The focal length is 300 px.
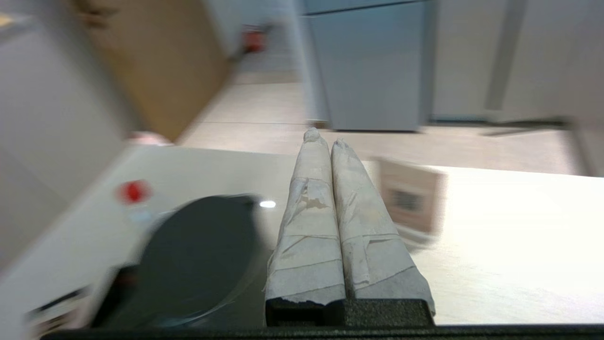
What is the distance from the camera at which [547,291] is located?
41.6 cm

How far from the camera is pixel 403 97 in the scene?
5.704 feet

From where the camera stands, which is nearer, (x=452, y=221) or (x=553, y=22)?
(x=452, y=221)

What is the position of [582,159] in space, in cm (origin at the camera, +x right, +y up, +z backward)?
(131.6, 6.8, -143.6)

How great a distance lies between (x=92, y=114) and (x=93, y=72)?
0.241 metres

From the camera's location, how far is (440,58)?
5.214ft

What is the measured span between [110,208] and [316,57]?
4.410 feet

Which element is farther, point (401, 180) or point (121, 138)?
point (121, 138)

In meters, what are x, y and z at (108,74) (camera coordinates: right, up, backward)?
(-1.183, 0.603, -1.835)

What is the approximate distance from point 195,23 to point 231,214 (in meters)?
2.644

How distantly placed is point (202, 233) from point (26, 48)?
1.768m

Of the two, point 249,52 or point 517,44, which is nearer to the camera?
point 517,44

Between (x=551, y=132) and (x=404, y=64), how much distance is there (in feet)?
2.779

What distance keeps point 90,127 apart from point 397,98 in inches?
68.46

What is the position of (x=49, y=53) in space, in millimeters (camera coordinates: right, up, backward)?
(-1266, 600, -1506)

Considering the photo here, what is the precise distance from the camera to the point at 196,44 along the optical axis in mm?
2498

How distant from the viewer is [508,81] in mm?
1565

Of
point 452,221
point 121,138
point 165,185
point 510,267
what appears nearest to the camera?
point 510,267

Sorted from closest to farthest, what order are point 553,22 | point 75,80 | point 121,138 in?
1. point 553,22
2. point 75,80
3. point 121,138

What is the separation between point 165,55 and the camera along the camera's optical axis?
87.40 inches

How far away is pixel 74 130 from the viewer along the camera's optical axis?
5.310ft

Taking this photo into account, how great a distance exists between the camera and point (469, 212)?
529mm

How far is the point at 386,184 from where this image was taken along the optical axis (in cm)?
48.0
